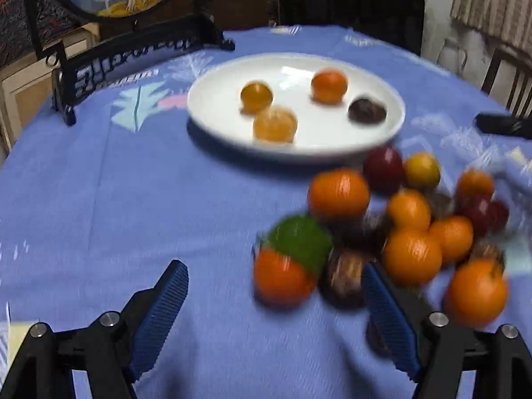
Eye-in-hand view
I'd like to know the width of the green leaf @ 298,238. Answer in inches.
1.4
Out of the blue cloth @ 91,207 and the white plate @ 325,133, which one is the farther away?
white plate
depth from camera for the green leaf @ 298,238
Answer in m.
0.152
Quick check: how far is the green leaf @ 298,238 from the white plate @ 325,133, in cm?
16.7
